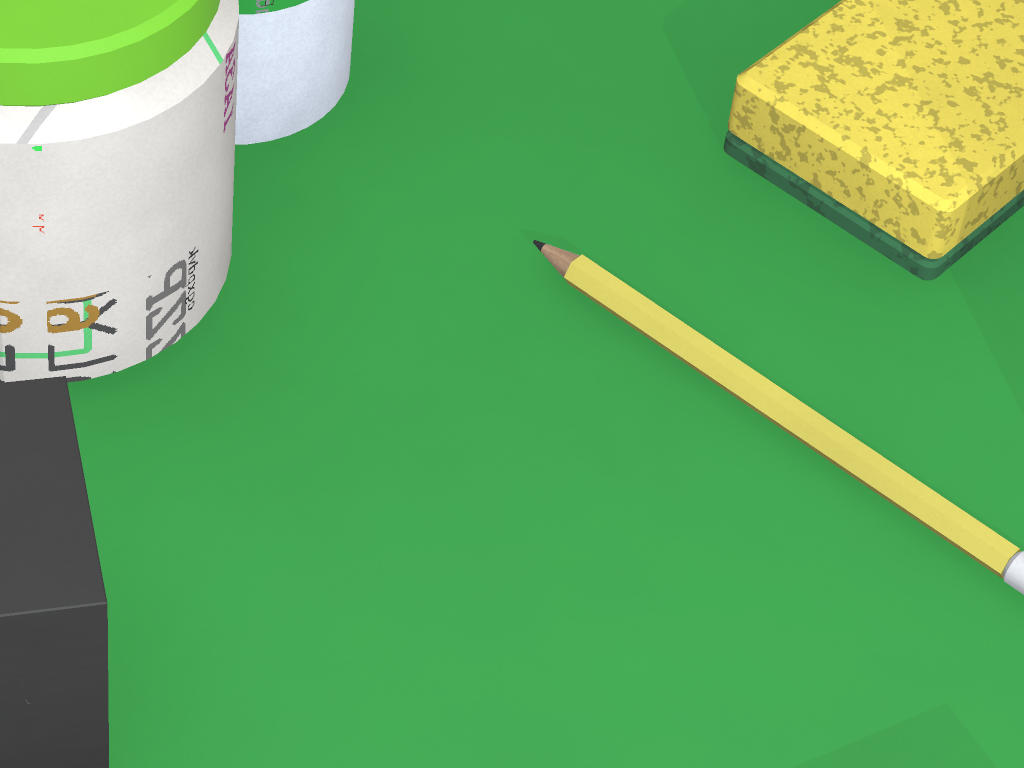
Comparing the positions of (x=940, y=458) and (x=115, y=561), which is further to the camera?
(x=940, y=458)

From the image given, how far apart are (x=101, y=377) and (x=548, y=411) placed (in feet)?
0.322

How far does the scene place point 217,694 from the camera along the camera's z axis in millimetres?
609

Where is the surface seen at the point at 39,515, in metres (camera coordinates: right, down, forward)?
(-0.087, 0.024, 0.562)

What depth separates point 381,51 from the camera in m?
0.748

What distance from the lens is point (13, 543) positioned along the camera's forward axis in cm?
55.7

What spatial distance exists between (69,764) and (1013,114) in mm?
278

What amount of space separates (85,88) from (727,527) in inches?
6.54

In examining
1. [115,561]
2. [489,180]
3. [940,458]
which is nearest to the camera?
[115,561]

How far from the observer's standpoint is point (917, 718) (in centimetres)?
62.1

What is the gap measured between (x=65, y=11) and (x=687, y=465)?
0.168 meters

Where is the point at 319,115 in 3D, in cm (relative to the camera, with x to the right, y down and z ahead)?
(-4.6, -6.4, 72.7)

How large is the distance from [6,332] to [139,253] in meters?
0.033

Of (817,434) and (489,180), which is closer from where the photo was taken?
(817,434)

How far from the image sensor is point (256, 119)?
0.715 m

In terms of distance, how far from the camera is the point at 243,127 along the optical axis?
71.6 centimetres

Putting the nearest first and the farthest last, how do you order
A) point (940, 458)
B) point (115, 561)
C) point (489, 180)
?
point (115, 561)
point (940, 458)
point (489, 180)

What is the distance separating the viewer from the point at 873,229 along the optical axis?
28.00 inches

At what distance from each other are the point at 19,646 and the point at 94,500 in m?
0.091

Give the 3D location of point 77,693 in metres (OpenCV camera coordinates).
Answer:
(-0.081, 0.058, 0.567)

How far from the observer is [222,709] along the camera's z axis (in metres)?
0.606

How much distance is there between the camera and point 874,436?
674mm
